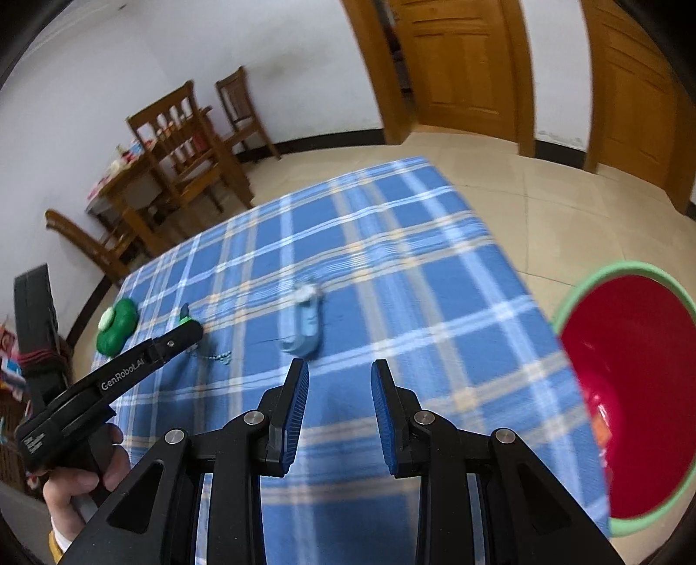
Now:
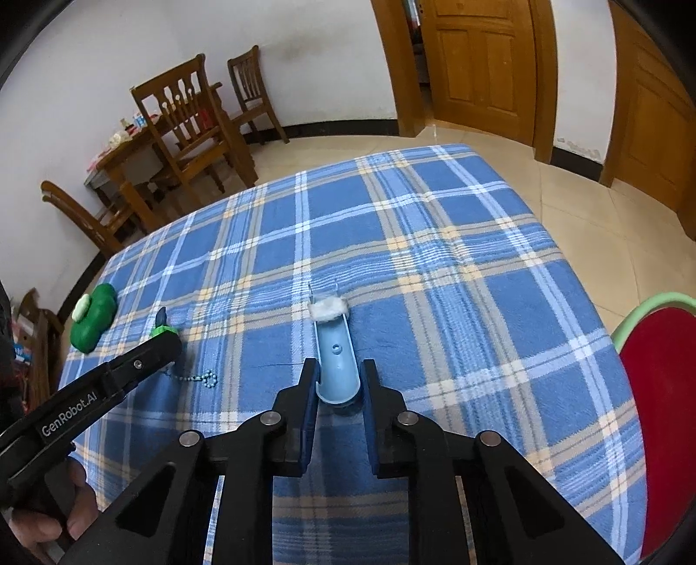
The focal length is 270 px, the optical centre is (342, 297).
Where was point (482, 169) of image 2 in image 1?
[431, 178]
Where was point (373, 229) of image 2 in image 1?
[338, 238]
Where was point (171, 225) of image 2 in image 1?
[179, 246]
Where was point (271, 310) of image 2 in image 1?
[265, 303]
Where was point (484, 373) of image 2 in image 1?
[416, 333]
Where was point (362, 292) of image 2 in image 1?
[329, 284]
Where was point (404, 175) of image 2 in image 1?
[366, 191]
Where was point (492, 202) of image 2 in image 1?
[435, 205]
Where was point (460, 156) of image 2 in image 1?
[414, 168]
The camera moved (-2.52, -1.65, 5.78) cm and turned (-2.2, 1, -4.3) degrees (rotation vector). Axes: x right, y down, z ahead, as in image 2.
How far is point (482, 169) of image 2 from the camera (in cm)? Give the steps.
Match in image 1: (431, 178)
Lens distortion: too large to triangulate
Depth ≈ 20.9 cm
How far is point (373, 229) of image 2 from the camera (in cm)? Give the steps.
Match in image 1: (338, 238)
Lens distortion: small
Without the rotation = (338, 238) rotated by (2.2, -1, 4.3) degrees = (338, 227)
Disparity in x = 338 − 373 = -35 px
Pixels from centre = 338 − 342 = -4 px
Depth = (focal length × move right − pixels from centre × move ahead) / disparity = (270 × (-2.52) − (-4) × 5.78) / (-35) = (-680.4 − (-23.12)) / (-35) = -657.28 / (-35) = 18.8 cm
